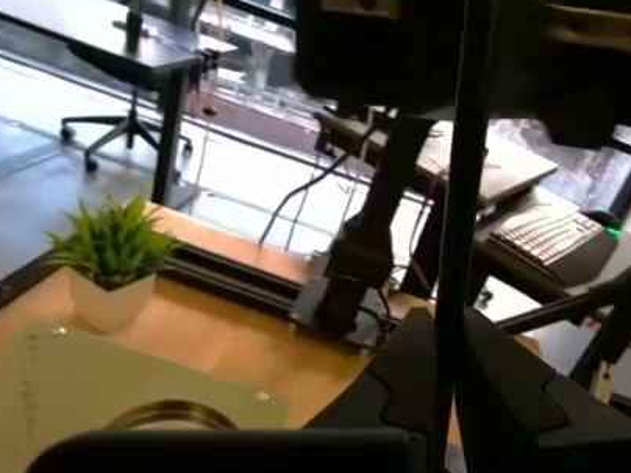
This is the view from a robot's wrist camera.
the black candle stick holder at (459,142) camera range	0.089 m
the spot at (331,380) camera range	0.653 m
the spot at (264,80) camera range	3.427 m
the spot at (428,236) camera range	1.059 m
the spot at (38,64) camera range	3.535 m
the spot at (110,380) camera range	0.409 m
